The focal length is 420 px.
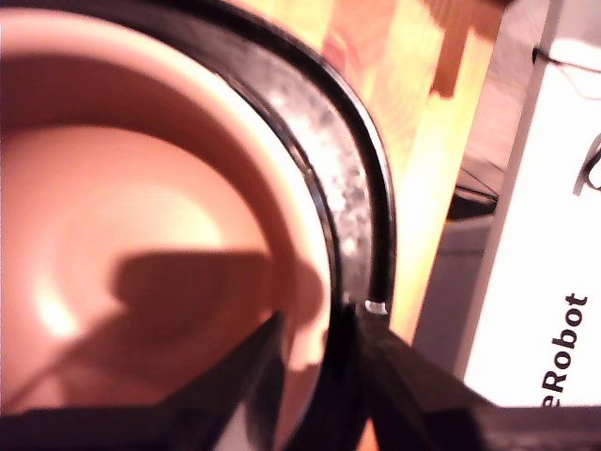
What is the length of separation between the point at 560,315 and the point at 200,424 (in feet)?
1.154

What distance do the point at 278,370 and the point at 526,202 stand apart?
29.0cm

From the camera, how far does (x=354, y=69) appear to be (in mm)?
309

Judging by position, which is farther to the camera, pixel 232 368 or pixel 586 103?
pixel 586 103

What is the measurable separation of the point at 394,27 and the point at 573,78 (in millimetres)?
154

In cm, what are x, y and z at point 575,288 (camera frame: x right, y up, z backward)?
(21.6, -5.2, -34.1)

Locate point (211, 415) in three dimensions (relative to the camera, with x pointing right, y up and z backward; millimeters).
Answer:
(-15, -32, -71)

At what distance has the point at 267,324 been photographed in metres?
0.119

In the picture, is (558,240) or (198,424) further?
(558,240)

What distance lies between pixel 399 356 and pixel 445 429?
0.112 feet

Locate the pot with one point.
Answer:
[141,263]

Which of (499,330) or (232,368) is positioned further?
(499,330)

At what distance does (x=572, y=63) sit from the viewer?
0.344 m

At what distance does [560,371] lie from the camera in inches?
13.25

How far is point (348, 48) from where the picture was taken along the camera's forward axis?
1.016 feet

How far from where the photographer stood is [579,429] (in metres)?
0.052

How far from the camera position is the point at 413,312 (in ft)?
1.048

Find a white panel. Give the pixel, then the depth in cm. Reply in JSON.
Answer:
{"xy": [554, 235], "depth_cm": 33.7}

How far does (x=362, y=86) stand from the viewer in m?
0.310
